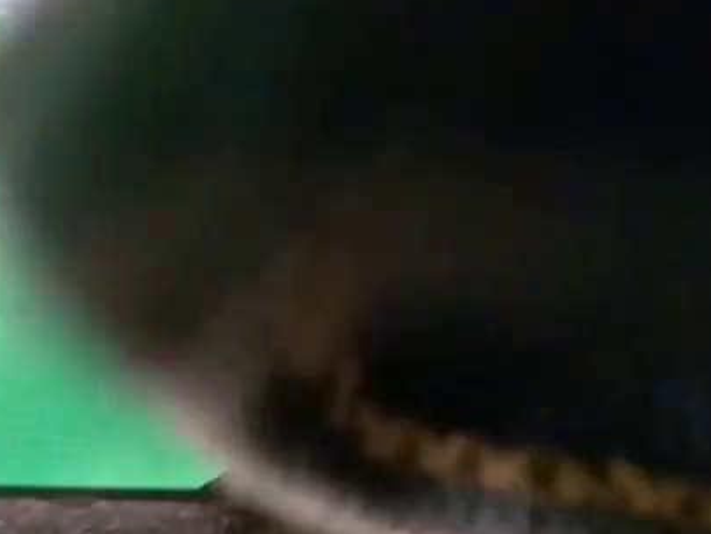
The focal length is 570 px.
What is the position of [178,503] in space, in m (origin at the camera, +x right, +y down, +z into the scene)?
(-0.011, 0.015, 0.036)

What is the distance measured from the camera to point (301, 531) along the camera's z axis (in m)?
0.047

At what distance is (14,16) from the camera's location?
9.0 centimetres

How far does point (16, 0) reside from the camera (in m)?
0.090

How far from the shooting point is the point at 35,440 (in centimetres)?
10.0

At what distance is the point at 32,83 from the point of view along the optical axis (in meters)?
0.092

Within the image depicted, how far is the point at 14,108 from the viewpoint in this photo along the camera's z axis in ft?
0.302

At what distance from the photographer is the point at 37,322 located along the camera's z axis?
9.8cm

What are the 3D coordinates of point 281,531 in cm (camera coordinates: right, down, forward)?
(-0.5, 2.0, 4.2)

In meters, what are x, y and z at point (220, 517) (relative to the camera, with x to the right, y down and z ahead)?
(-0.008, 0.016, 0.036)

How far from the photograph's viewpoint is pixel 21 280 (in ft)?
0.315

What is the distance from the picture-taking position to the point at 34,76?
0.092 m
